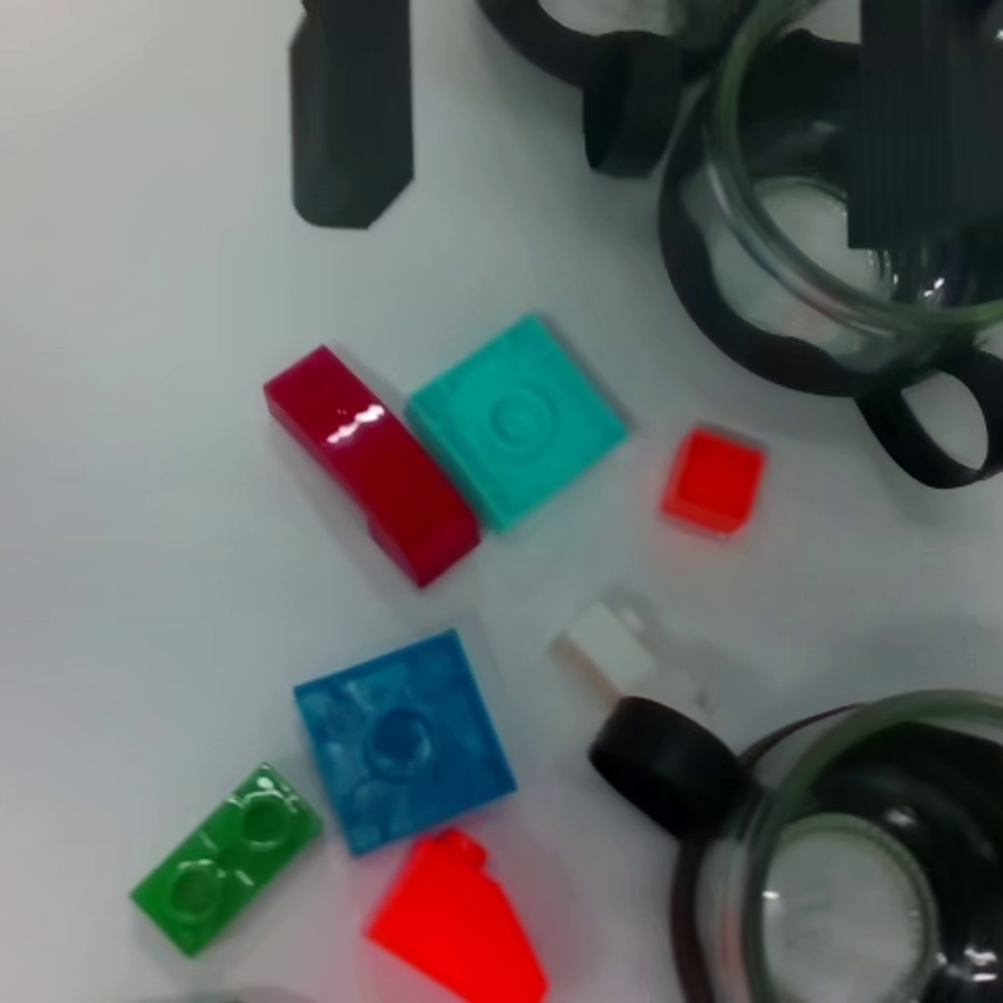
**Question:** Compute the depth of the blue block near x=406, y=751 in camera coordinates.
**Answer:** 22.7 cm

**Question:** Is the blue block near x=406, y=751 more than 2 cm in width? (yes/no)
**Answer:** Yes

